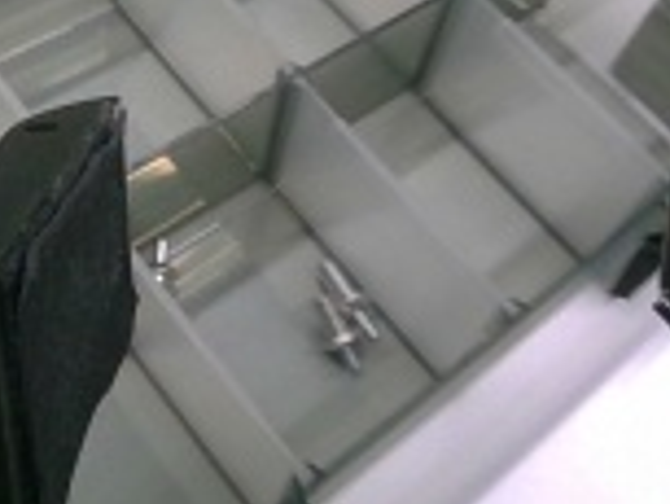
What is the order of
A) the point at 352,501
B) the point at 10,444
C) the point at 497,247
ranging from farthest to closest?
the point at 497,247 → the point at 352,501 → the point at 10,444

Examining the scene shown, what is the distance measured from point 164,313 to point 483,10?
9.7 cm

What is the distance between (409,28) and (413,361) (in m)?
0.073

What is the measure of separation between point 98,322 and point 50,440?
15 millimetres

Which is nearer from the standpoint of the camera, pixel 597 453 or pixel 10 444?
pixel 10 444

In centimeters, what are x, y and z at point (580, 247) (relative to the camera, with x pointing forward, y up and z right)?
(22.4, 0.1, 5.7)

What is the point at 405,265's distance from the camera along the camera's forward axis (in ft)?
0.627

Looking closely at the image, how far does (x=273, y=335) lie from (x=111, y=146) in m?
0.113

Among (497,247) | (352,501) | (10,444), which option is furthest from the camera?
(497,247)

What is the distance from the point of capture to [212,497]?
0.617 ft

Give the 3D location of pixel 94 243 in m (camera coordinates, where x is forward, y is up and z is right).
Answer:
(0.092, 0.001, -0.023)

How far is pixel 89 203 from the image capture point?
0.296 ft

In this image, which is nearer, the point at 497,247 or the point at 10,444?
the point at 10,444

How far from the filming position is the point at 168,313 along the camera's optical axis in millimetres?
162

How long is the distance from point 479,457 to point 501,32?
91 mm

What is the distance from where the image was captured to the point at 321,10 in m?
0.248

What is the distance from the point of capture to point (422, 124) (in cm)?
23.6

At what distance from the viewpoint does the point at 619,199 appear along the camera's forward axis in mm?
205

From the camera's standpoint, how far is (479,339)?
0.181 m

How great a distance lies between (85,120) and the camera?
9.7 centimetres

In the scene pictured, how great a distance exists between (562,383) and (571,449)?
0.015 metres

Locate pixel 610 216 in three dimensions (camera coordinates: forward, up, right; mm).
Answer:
(210, 8, 61)
